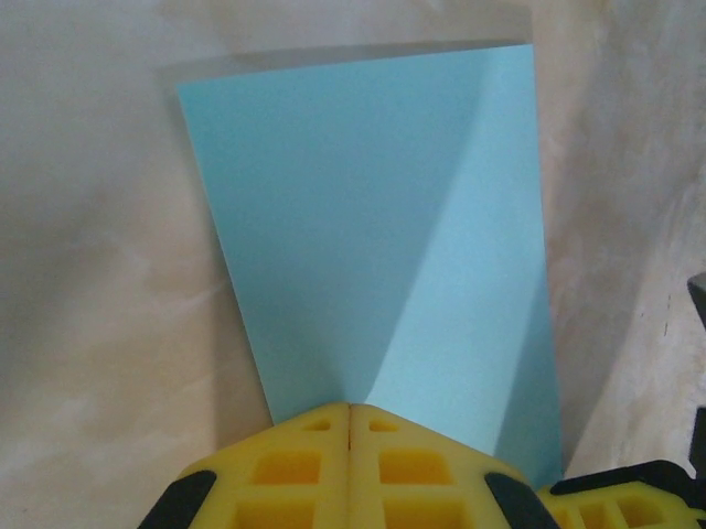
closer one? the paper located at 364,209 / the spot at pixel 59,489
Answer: the spot at pixel 59,489
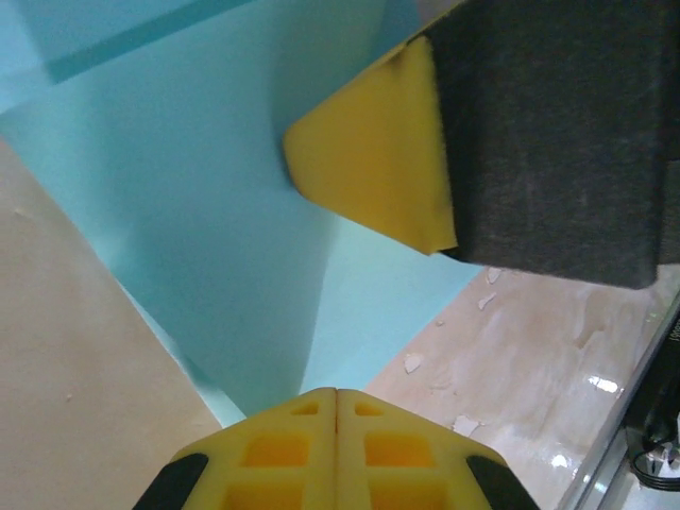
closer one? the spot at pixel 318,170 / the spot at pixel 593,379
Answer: the spot at pixel 318,170
